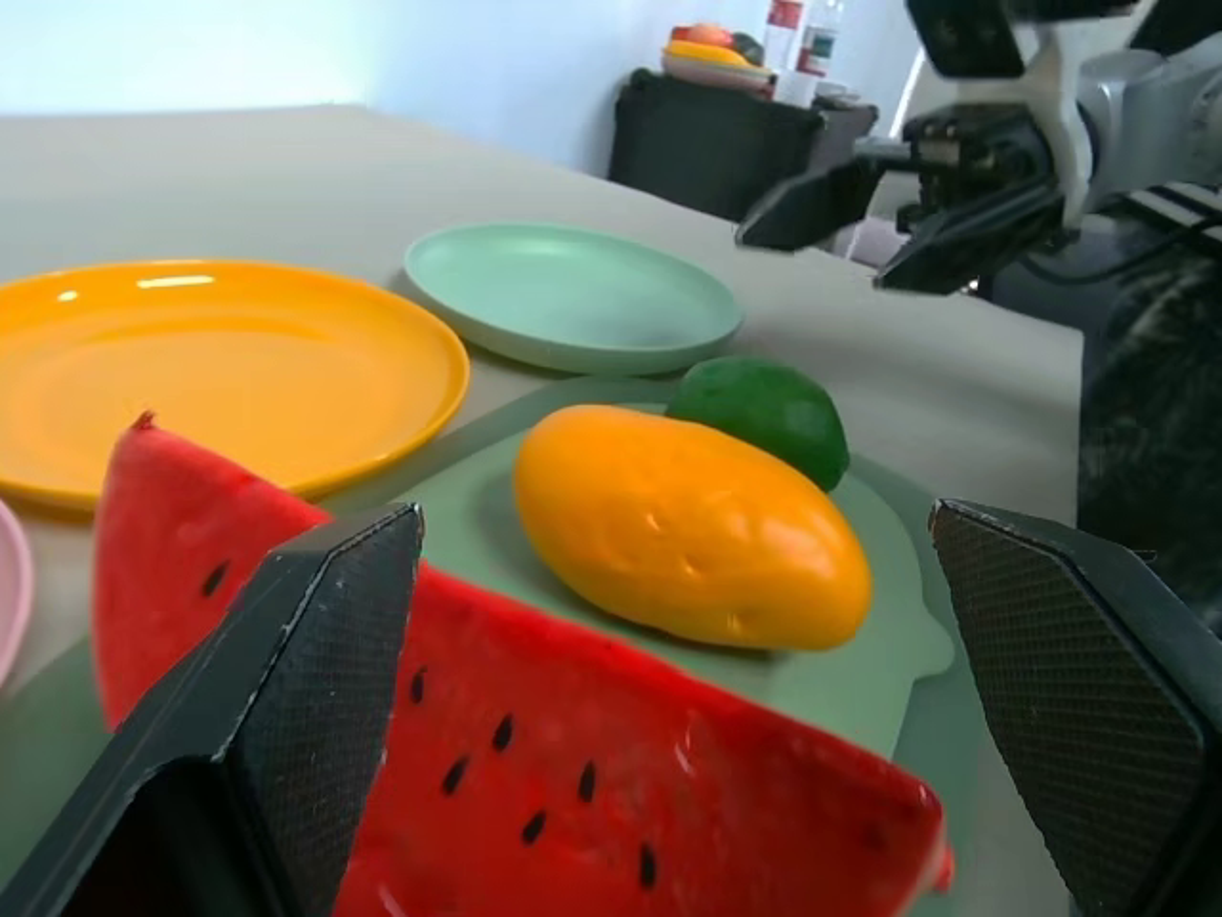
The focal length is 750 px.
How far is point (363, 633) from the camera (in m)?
0.08
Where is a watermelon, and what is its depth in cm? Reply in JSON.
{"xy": [566, 774], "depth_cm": 11.3}
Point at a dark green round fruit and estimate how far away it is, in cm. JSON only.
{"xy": [753, 400], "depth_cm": 27.5}
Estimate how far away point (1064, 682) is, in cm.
7.3
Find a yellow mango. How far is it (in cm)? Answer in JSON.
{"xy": [673, 524], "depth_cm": 20.8}
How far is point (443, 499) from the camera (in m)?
0.26
